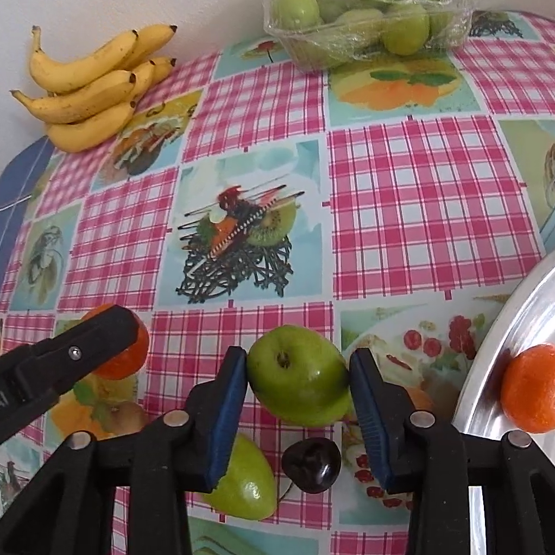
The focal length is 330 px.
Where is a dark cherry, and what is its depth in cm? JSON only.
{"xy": [310, 462], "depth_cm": 13.2}
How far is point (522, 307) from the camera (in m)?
0.117
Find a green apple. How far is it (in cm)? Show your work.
Location: (295, 371)
Edges: (258, 398), (341, 356)
Size in the image = √((341 - 258)² + (398 - 356)²) = 93 px
True size ≈ 3.3 cm
Distance from the camera = focal length · true size / size in the image = 330 · 3.3 / 93 = 11.7 cm
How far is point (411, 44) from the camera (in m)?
0.224
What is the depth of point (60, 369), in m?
0.087
